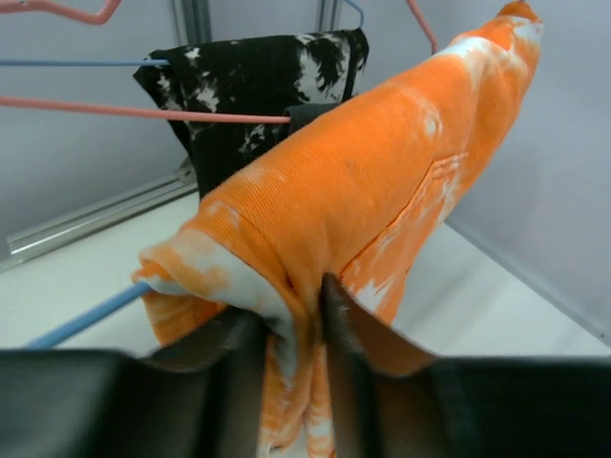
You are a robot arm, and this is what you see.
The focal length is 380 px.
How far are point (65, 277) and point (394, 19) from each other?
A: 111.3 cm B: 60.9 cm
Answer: B
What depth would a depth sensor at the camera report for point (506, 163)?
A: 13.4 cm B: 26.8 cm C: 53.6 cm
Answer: C
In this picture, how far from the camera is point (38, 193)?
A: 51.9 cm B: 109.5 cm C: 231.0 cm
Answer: A
